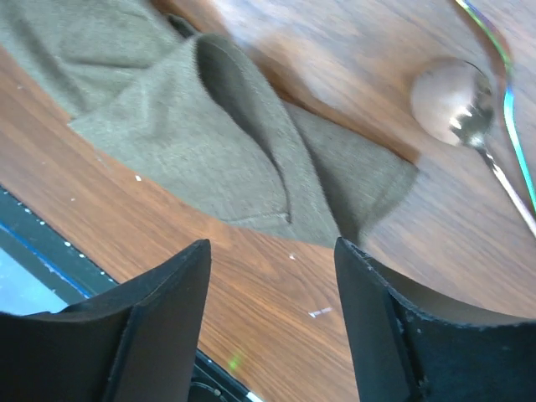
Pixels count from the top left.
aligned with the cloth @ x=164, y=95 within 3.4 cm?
No
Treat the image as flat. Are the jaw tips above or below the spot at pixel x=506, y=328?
Above.
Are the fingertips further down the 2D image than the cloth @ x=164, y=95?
Yes.
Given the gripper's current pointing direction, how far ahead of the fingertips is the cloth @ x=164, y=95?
105 mm forward.
